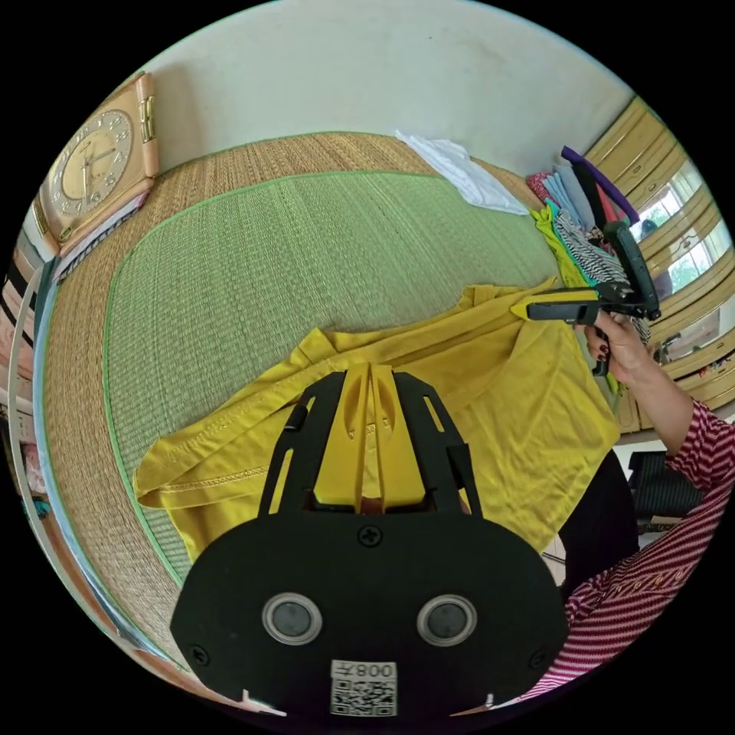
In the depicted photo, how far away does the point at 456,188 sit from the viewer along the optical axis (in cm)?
47.3

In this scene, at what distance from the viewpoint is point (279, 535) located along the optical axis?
45mm

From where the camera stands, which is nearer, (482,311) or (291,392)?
(291,392)

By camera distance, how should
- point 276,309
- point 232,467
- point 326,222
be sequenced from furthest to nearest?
1. point 326,222
2. point 276,309
3. point 232,467

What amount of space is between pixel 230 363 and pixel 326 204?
33.7 cm

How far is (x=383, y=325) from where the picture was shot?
0.292 m

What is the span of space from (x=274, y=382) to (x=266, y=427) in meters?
0.052

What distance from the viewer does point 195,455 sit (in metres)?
0.183

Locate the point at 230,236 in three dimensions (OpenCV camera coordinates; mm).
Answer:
(-236, -229, 271)

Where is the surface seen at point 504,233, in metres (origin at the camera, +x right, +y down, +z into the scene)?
(0.380, -0.403, 0.468)

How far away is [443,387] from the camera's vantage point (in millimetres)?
280

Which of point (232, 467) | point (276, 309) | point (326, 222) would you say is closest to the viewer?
point (232, 467)

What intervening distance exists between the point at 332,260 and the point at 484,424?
0.333 meters

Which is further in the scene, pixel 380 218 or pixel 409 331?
pixel 380 218

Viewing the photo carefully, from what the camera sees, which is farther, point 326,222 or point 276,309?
point 326,222

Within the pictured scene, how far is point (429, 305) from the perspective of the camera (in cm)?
32.2

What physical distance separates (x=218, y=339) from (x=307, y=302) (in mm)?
128

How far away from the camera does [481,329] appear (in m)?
0.323

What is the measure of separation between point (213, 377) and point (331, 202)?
1.232 feet

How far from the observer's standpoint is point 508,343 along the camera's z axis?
0.329m

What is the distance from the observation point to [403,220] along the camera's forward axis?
1.203ft

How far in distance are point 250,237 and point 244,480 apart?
0.355 meters

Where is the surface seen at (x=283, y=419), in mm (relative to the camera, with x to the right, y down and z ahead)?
(-94, 49, 217)
